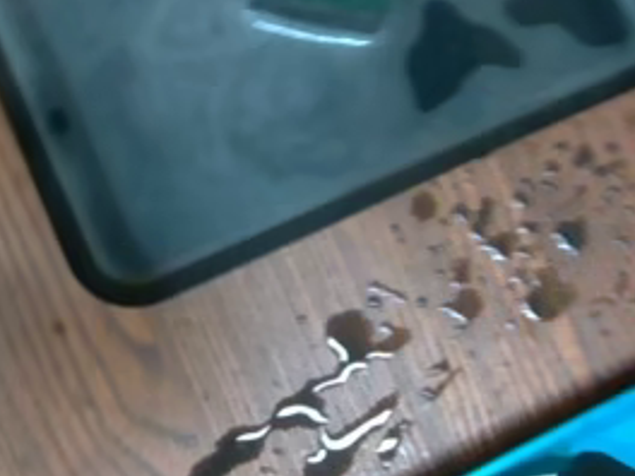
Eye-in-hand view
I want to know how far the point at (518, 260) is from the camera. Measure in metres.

The camera is 0.344m from the point at (518, 260).

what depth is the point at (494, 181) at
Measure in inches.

13.5in or so.

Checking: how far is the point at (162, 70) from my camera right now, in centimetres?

Roughly 31.0cm from the viewpoint.

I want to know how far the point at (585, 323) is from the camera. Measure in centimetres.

Looks like 34.8cm.

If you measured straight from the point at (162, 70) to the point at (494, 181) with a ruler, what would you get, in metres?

Roughly 0.146m.

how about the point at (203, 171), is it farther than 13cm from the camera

Yep

